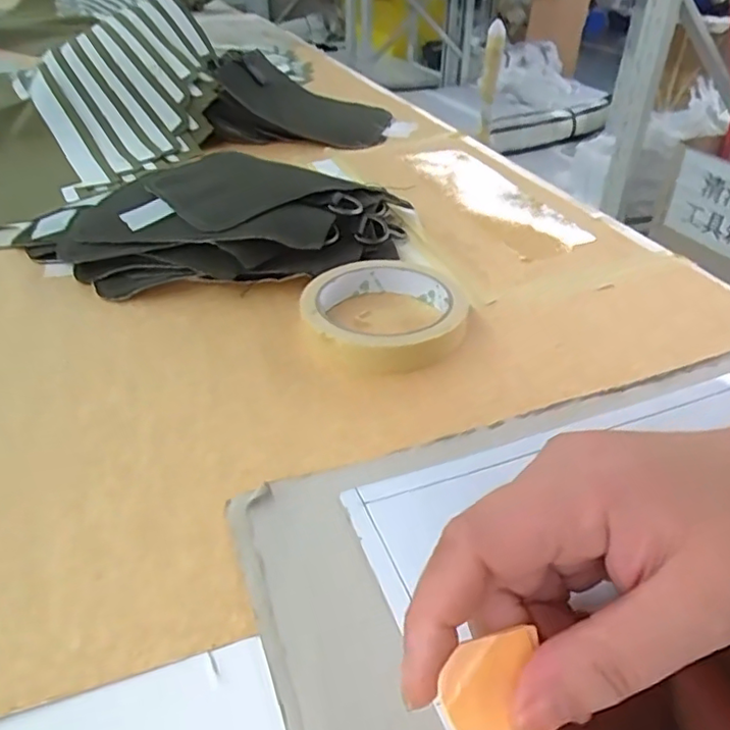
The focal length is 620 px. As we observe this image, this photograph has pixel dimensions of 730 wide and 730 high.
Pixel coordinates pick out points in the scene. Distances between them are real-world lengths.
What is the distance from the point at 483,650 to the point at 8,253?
43.5 centimetres

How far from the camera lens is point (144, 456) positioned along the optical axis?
0.946ft

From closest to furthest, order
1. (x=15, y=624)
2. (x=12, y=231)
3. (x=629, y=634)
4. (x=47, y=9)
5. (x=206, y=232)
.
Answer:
(x=629, y=634), (x=15, y=624), (x=206, y=232), (x=12, y=231), (x=47, y=9)

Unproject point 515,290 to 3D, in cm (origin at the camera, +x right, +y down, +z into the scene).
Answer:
(10.0, -5.0, 41.4)

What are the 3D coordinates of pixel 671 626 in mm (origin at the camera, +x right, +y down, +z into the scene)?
(79, 67, 159)

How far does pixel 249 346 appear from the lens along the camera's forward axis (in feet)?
1.200

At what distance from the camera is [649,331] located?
0.367 m

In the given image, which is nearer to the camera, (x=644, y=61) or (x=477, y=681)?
(x=477, y=681)

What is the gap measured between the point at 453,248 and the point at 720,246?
1407 millimetres

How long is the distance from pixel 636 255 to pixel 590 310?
88 mm

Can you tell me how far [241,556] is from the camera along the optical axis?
240 mm

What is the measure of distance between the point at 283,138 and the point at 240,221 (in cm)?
29.9

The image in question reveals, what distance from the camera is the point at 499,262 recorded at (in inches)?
17.54

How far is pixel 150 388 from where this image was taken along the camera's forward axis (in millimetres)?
330

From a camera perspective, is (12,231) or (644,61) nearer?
(12,231)

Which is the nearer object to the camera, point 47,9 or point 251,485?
point 251,485

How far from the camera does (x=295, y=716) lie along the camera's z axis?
19.1 centimetres

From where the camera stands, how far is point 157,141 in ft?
2.066

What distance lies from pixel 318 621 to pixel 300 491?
0.061m

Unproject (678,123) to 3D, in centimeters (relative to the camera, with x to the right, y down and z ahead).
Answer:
(99.5, -76.5, 196.9)

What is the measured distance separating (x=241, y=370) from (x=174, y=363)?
0.038 meters

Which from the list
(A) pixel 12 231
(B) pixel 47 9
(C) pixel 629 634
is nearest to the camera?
(C) pixel 629 634

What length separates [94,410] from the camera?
0.315m
